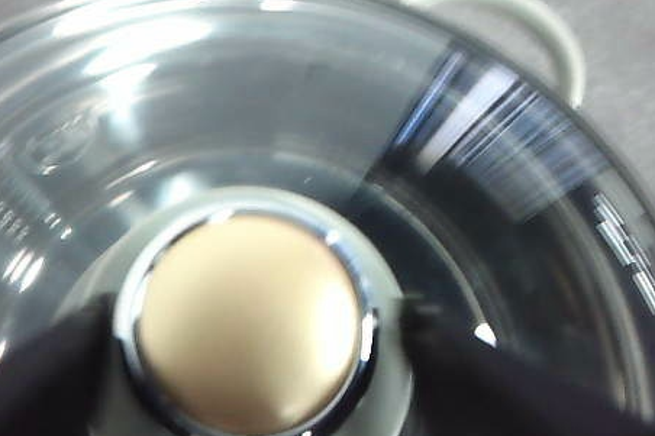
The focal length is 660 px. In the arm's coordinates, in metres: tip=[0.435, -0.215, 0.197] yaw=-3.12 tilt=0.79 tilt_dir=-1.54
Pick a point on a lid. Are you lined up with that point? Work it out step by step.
Lid: at (9, 196)
Where the gripper would land, going straight down: (256, 311)
Offset right in the picture ≈ -0.079 m
Offset up in the picture ≈ 0.052 m
Picture right, in the arm's axes = (cos(yaw), sin(yaw)) = (cos(-3.12), sin(-3.12)) = (-1.000, -0.022)
Picture up, in the arm's axes = (-sin(yaw), cos(yaw)) = (0.022, -1.000)
Move = offset right × picture right + offset up × picture up = -0.079 × (-1.000, -0.022) + 0.052 × (0.022, -1.000) = (0.080, -0.050) m
Target = tip + move = (0.435, -0.215) + (0.080, -0.050) = (0.515, -0.265) m
Length of the move = √(0.080² + (-0.050)²) = 0.094 m
Lined up (within 0.02 m)? 0.094 ≥ 0.02, so no
